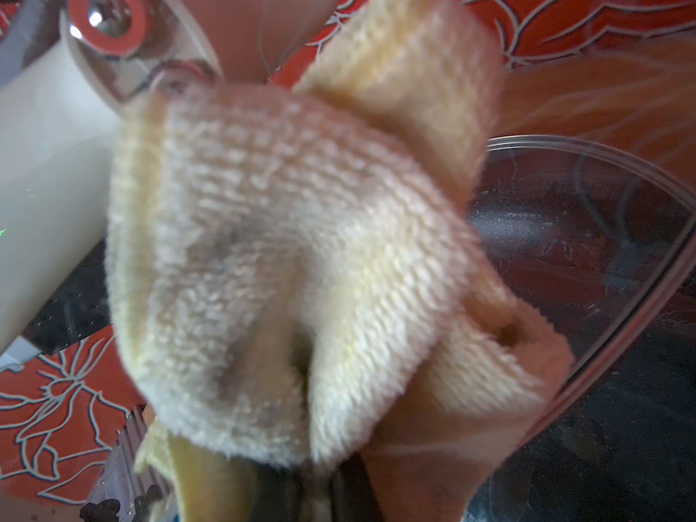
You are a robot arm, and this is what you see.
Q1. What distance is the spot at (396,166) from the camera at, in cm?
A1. 5.4 centimetres

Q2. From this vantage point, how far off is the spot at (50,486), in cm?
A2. 62.0 centimetres

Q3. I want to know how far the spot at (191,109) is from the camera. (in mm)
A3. 48 millimetres

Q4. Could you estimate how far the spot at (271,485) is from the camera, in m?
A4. 0.069 metres

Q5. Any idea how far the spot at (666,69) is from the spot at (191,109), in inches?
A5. 18.4 inches

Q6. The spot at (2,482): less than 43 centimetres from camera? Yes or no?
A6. no

